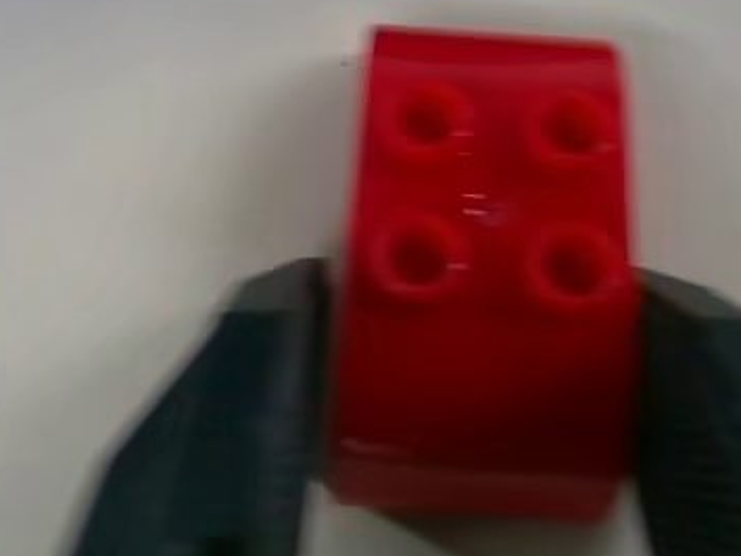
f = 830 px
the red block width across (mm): 31
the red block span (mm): 56
